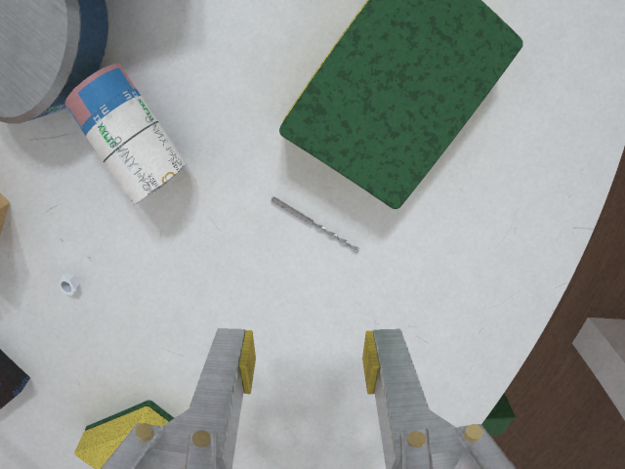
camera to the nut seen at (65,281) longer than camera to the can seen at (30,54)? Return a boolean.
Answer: True
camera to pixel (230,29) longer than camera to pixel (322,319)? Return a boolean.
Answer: False
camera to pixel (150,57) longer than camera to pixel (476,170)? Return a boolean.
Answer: False
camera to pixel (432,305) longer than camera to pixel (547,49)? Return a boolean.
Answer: True
